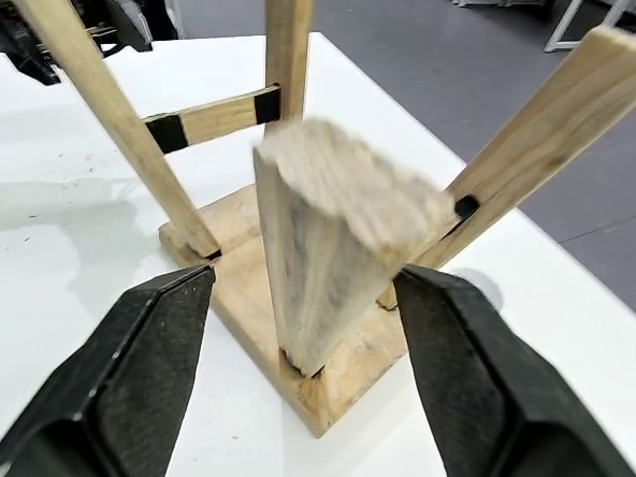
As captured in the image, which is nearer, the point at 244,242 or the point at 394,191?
the point at 394,191

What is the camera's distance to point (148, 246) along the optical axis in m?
0.322

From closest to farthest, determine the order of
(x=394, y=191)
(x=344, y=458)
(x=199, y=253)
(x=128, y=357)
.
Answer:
(x=128, y=357) < (x=394, y=191) < (x=344, y=458) < (x=199, y=253)

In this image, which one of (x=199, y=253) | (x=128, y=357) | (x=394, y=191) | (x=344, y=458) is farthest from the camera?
(x=199, y=253)

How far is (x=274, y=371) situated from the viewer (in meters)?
0.237

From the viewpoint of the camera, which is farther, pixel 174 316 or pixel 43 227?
pixel 43 227

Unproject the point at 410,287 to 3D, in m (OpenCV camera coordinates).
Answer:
(0.024, 0.013, 0.085)

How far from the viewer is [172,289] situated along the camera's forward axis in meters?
0.075

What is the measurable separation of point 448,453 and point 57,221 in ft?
1.307

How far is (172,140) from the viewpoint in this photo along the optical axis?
0.217 meters

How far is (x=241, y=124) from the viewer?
9.80 inches

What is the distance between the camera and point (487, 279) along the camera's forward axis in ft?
1.129

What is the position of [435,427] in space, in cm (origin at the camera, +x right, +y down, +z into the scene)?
(2.7, 4.3, 7.3)

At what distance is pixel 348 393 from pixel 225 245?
0.169m

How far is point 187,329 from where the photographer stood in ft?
0.267

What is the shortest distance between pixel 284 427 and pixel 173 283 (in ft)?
0.649

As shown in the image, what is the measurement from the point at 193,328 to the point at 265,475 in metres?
0.183

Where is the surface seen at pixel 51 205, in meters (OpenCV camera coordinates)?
(-0.285, -0.035, 0.339)

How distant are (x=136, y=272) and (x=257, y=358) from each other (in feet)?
0.483

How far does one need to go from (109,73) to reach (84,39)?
0.71 inches

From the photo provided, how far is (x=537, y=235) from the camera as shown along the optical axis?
395 millimetres

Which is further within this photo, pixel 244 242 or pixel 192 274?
pixel 244 242

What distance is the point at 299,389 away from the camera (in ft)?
0.747
